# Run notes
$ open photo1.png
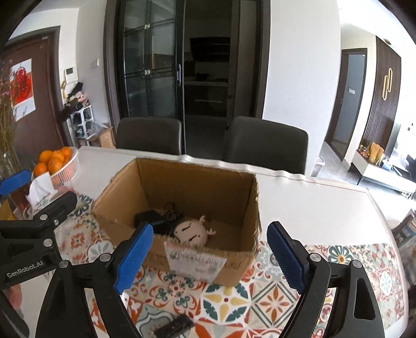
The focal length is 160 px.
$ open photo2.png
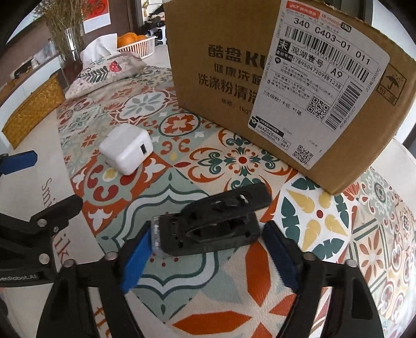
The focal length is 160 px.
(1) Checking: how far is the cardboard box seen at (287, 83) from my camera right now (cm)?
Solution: ~10.1 cm
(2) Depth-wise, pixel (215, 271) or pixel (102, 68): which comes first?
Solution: pixel (215, 271)
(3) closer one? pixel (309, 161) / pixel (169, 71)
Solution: pixel (309, 161)
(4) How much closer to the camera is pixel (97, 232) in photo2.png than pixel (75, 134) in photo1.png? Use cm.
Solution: 143.5 cm
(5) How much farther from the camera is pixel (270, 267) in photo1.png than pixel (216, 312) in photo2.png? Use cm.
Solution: 19.1 cm
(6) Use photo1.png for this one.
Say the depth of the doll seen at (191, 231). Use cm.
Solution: ~30.1 cm
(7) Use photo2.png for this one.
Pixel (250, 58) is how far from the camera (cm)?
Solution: ~10.6 cm
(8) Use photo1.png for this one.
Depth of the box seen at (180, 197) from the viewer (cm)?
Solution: ~34.2 cm
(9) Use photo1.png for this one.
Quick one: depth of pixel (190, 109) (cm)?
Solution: ~330.0 cm
